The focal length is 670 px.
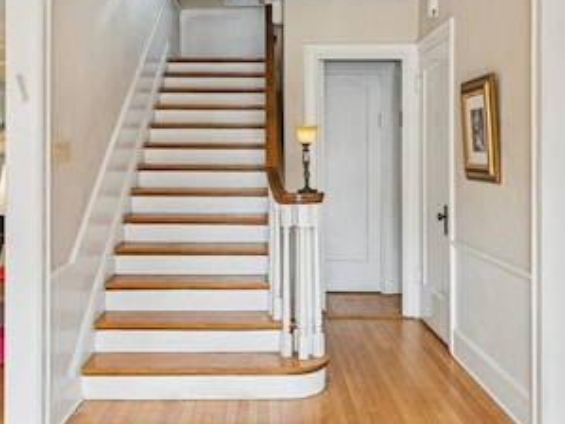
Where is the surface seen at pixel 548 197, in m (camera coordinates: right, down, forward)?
(1.17, -0.07, 2.96)

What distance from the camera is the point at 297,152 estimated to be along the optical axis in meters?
5.36

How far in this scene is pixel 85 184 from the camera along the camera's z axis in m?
3.74

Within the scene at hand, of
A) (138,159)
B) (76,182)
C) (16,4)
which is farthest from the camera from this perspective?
(138,159)

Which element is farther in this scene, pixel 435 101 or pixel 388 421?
pixel 435 101

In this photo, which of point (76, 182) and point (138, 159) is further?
point (138, 159)

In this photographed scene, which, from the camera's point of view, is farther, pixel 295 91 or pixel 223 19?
pixel 223 19

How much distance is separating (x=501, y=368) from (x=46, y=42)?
109 inches

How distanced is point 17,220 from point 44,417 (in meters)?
0.90

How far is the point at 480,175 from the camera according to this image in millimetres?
3792

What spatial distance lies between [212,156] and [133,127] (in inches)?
28.9

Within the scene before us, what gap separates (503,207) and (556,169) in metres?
0.58

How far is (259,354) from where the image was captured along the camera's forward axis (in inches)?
151

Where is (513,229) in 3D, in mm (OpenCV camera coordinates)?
(1146, 85, 3368)

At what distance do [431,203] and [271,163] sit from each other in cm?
150

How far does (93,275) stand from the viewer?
12.7 feet

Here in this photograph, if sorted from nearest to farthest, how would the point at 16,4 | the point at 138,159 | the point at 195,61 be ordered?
the point at 16,4
the point at 138,159
the point at 195,61

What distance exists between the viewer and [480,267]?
12.7 feet

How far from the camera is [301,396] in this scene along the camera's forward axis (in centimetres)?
366

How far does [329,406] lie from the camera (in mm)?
3568

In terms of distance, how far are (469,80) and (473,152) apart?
1.44 ft

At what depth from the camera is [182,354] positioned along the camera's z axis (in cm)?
385

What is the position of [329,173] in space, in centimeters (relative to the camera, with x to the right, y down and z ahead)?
(44, -37, 625)
